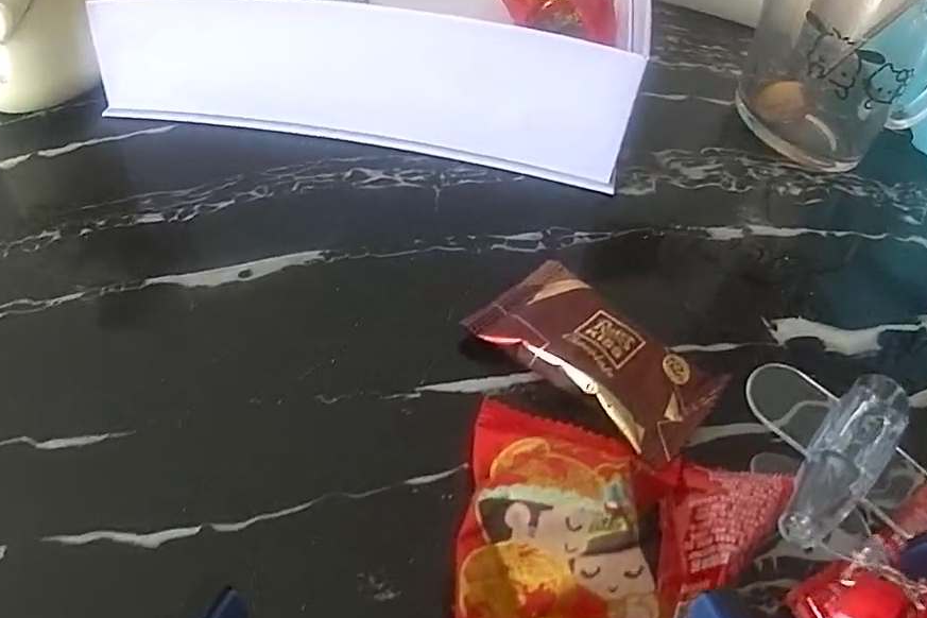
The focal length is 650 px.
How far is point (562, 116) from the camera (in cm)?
21.0
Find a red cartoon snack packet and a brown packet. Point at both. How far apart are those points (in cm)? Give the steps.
Red cartoon snack packet: at (555, 561), depth ≈ 13.0 cm
Brown packet: at (599, 350), depth ≈ 17.5 cm
Gap in the image plane ≈ 5.0 cm
Depth gap = 17.5 − 13.0 = 4.5 cm
Distance = √(gap in the image plane² + depth gap²) = √(5.0² + 4.5²) = 6.7 cm
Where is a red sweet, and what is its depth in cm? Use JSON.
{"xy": [552, 0], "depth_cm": 27.5}
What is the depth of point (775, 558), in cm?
15.9
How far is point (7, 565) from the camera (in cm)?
13.4
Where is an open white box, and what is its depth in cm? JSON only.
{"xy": [385, 52], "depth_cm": 20.1}
